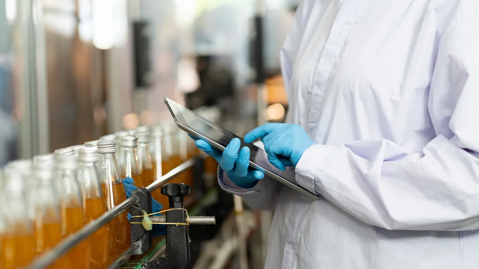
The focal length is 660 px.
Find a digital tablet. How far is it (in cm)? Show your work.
Location: (223, 140)
Edge pixels: (165, 102), (317, 197)
Apparent size = sqrt((317 - 165)**2 + (197 - 102)**2) = 179 px
Real size ~ 26.2 cm
Distance from the camera = focal length * real size / apparent size = 660 * 26.2 / 179 = 96.6 cm
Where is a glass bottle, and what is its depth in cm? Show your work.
Location: (114, 197)
Edge pixels: (105, 140), (120, 254)
Apparent size = sqrt((120 - 105)**2 + (254 - 140)**2) = 115 px
Real size ~ 15.1 cm
Distance from the camera = focal length * real size / apparent size = 660 * 15.1 / 115 = 86.7 cm
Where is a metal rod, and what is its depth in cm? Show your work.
Location: (191, 220)
Edge pixels: (150, 218), (215, 220)
Apparent size = sqrt((215 - 150)**2 + (220 - 218)**2) = 65 px
Real size ~ 8.9 cm
Distance from the camera = focal length * real size / apparent size = 660 * 8.9 / 65 = 90.4 cm
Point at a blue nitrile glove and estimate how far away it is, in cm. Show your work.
Location: (232, 162)
Edge pixels: (189, 135), (256, 180)
Apparent size = sqrt((256 - 189)**2 + (180 - 135)**2) = 81 px
Real size ~ 12.1 cm
Distance from the camera = focal length * real size / apparent size = 660 * 12.1 / 81 = 98.6 cm
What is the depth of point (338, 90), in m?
1.02
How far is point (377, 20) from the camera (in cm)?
103.0
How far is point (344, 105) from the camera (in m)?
1.01
